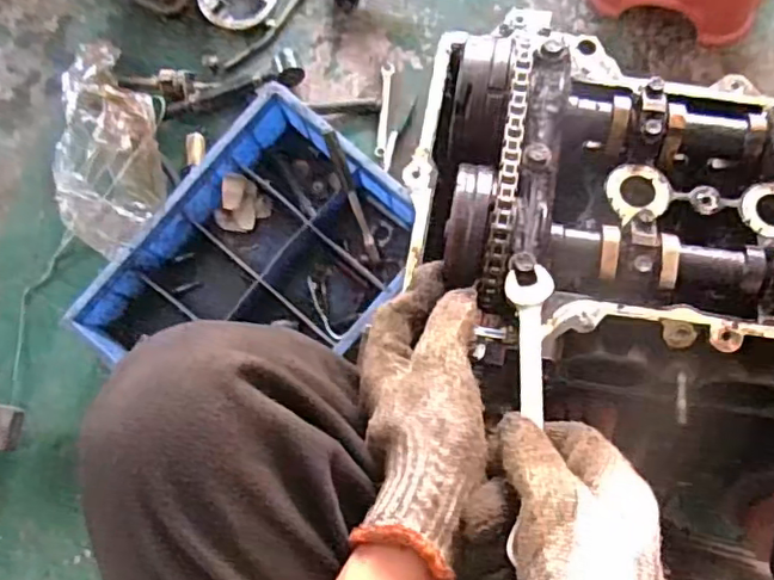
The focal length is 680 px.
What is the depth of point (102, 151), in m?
0.936
